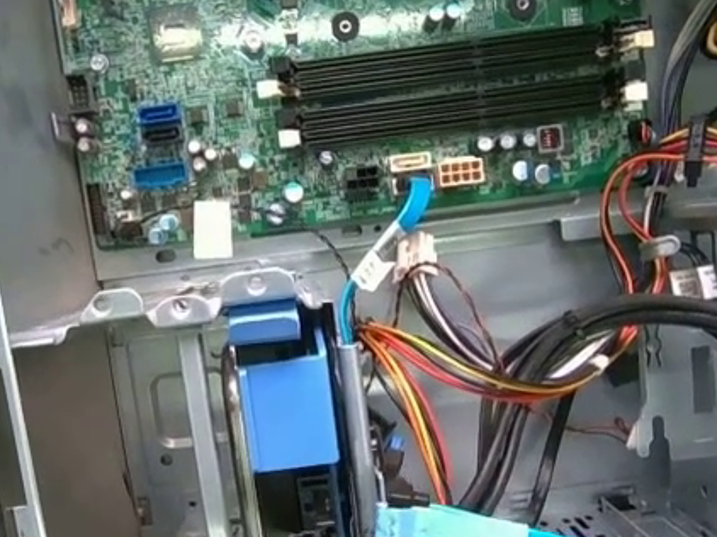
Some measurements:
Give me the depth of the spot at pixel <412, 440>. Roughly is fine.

32 centimeters

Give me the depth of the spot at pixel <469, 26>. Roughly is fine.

30 centimeters

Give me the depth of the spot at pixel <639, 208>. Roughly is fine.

31 centimeters

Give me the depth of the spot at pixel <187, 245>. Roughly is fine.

30 centimeters

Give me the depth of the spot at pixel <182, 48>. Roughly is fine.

29 centimeters

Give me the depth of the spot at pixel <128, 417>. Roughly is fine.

31 centimeters

